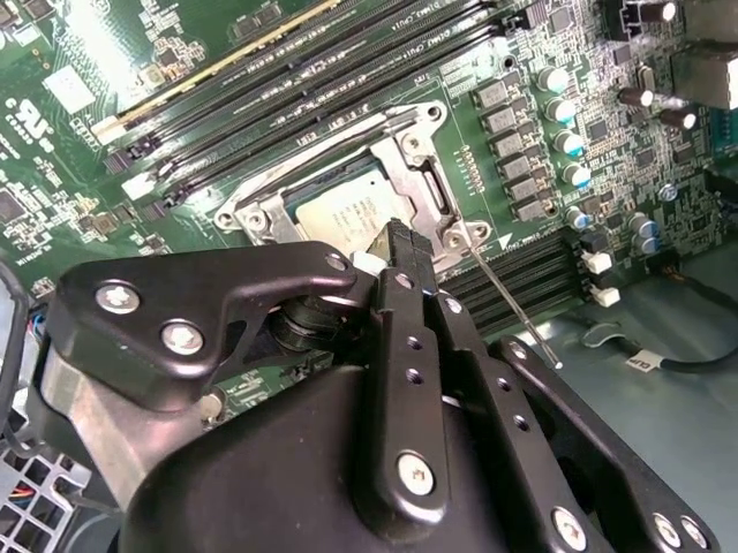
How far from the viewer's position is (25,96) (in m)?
0.16

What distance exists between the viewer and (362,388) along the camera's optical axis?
0.278 feet

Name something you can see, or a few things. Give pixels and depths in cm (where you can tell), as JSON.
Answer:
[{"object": "thin locking lever", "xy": [512, 305]}, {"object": "cpu cover", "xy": [421, 163], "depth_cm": 18.2}]

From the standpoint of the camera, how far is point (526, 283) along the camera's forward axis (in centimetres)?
21.4

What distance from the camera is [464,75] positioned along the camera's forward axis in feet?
0.56

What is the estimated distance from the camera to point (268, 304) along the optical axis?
9.7cm

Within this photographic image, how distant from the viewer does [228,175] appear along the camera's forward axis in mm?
179

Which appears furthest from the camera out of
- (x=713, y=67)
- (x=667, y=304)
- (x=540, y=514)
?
(x=667, y=304)

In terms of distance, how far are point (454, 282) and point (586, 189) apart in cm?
6.9

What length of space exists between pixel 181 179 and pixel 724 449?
8.53 inches

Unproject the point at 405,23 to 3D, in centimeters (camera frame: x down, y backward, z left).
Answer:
(-8.7, -15.8, -1.3)

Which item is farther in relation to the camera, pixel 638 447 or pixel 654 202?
pixel 654 202

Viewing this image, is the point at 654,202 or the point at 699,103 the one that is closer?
the point at 699,103

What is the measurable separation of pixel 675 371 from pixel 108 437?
0.20 meters

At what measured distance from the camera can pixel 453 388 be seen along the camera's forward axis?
0.10 meters

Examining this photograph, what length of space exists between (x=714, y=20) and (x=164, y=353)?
197 millimetres

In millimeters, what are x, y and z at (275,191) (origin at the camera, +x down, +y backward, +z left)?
(-32, -180, 36)

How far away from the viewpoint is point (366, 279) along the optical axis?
12.4 centimetres
